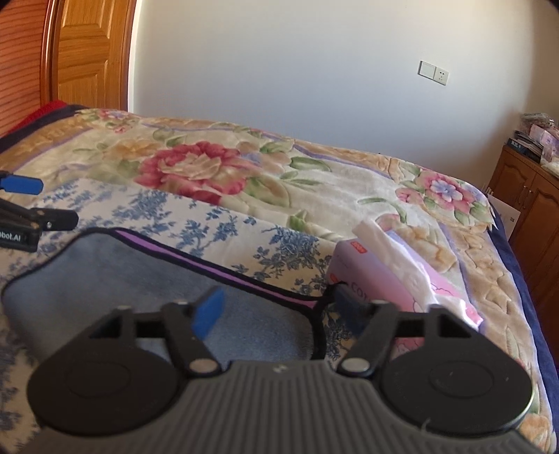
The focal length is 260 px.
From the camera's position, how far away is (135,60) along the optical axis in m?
1.384

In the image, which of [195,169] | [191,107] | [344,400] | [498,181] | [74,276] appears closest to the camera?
[344,400]

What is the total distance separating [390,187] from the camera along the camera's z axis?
588 millimetres

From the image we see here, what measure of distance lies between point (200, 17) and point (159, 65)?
0.452 m

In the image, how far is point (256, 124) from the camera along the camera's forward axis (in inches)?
58.75

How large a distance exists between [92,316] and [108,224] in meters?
0.165

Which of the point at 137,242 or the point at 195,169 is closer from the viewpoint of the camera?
the point at 137,242

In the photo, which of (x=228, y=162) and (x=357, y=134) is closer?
(x=228, y=162)

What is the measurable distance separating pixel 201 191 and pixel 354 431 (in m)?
0.431

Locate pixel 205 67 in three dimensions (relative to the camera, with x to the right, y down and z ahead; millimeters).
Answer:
(-473, -1013, 1352)

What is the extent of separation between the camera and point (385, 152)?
1380 millimetres

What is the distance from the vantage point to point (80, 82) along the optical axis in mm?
1042

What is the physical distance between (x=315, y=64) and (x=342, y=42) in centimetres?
20.5

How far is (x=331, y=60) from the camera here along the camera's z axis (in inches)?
46.53

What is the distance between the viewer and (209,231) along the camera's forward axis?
0.334 m

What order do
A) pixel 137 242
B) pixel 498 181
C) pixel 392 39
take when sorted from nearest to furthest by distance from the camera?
pixel 137 242 < pixel 392 39 < pixel 498 181

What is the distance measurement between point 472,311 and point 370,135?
135.4 cm

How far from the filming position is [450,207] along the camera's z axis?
1.868ft

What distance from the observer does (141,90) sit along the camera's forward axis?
151.9cm

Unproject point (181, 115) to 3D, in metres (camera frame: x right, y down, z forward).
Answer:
(-0.685, -0.781, 1.572)

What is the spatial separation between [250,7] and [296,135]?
0.869 m

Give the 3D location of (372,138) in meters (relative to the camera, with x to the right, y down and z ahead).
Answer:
(0.530, -0.519, 1.362)

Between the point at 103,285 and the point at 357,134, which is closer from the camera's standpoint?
the point at 103,285
